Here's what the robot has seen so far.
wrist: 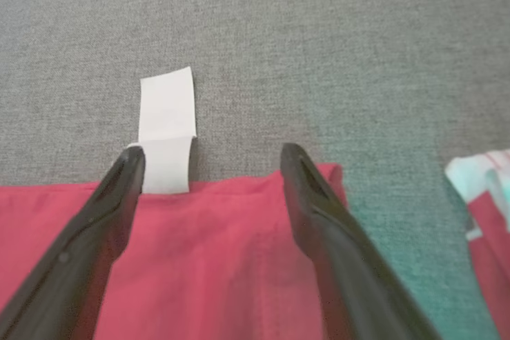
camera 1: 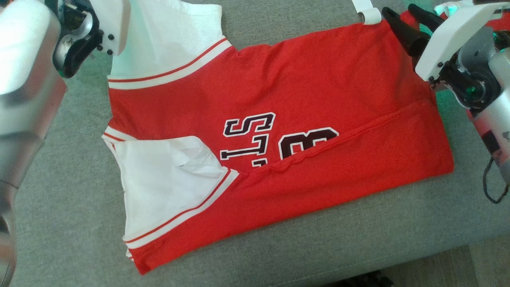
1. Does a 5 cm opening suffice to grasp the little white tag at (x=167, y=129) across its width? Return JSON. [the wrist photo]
{"estimate": true}
